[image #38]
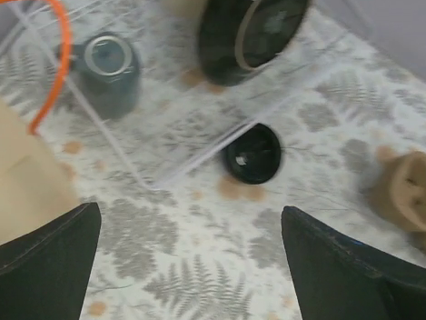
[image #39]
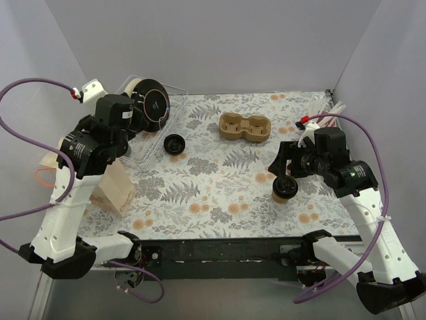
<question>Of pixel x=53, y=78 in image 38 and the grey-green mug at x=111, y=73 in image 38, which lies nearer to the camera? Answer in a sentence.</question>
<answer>For pixel x=53, y=78 in image 38 versus the grey-green mug at x=111, y=73 in image 38, closer to the camera is the grey-green mug at x=111, y=73 in image 38.</answer>
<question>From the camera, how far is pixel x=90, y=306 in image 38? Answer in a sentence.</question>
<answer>The z-distance from the camera to pixel x=90, y=306 in image 38 is 45.3 cm.</answer>
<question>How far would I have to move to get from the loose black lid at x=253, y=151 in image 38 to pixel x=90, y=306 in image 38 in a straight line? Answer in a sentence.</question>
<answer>The estimated distance from pixel x=90, y=306 in image 38 to the loose black lid at x=253, y=151 in image 38 is 31.5 cm.</answer>
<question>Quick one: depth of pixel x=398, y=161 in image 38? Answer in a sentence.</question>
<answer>The camera sees pixel x=398, y=161 in image 38 at a depth of 54.9 cm.</answer>
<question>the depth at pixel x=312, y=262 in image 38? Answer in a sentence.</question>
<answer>The z-distance from the camera to pixel x=312, y=262 in image 38 is 11.2 cm.</answer>
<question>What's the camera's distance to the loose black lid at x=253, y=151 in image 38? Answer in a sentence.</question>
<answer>The loose black lid at x=253, y=151 in image 38 lies at roughly 54.1 cm from the camera.</answer>
